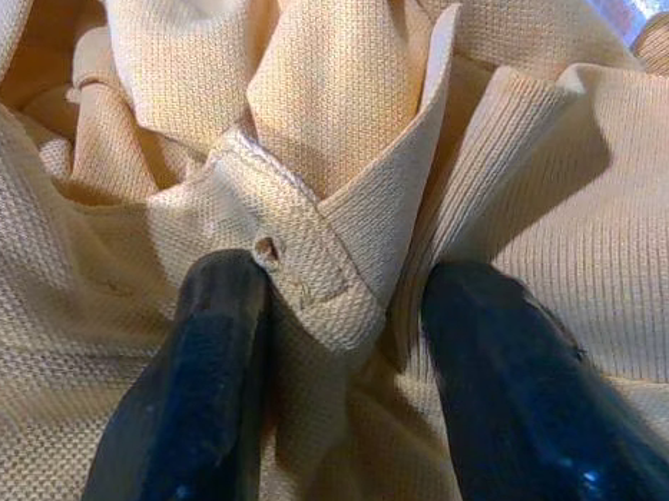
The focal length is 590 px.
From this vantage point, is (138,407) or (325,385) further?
(325,385)

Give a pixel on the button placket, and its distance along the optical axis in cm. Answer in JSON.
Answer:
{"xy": [325, 234], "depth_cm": 8.2}

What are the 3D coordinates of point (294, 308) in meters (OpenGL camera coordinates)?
(-0.006, -0.009, -0.085)

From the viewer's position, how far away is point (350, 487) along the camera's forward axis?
0.338 ft

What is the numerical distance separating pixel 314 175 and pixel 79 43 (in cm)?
6.6

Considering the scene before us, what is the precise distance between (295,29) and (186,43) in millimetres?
21

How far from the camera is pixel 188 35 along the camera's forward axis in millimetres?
105

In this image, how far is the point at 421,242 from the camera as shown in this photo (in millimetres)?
90

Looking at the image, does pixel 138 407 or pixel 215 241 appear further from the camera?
pixel 215 241

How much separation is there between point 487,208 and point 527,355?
29mm

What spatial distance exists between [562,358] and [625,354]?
0.034 m

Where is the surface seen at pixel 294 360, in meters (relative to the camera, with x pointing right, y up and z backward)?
(-0.006, -0.016, -0.087)

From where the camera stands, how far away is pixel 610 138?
0.104 m

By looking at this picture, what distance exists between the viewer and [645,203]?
9.6 cm

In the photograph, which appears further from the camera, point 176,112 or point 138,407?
point 176,112

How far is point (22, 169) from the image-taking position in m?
0.081

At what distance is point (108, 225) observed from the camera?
0.346 ft

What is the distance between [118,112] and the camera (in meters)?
0.112
